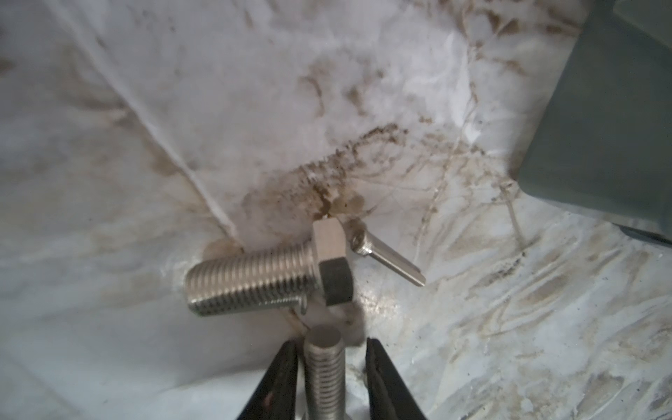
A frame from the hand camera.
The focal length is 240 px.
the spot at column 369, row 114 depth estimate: 7.9 cm
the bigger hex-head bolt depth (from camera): 7.2 cm
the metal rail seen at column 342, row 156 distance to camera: No metal rail in this image
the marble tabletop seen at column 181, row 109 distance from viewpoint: 6.8 cm
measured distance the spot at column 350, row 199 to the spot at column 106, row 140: 7.4 cm
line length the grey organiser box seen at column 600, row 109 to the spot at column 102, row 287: 16.4 cm
